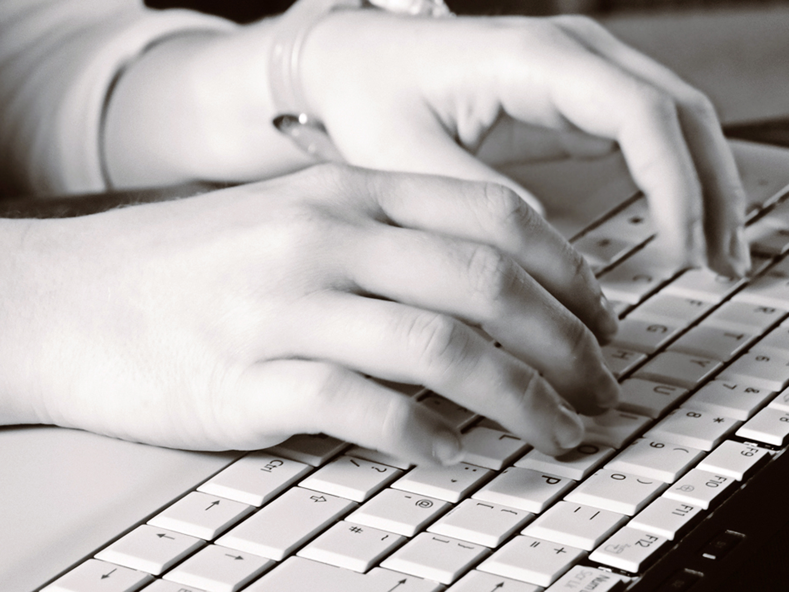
Say the depth of the white key near column 286, row 523. Measure in mm. Answer in JSON.
Answer: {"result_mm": 250}
Estimate the real-world distance between the white key near column 286, row 523 and the arrow key near column 150, row 549. Measure in mm. Answer in JSON.
Answer: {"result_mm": 25}
What size is the arrow key near column 150, row 549 along its longest edge? Measure in mm. Answer in JSON.
Answer: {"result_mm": 19}
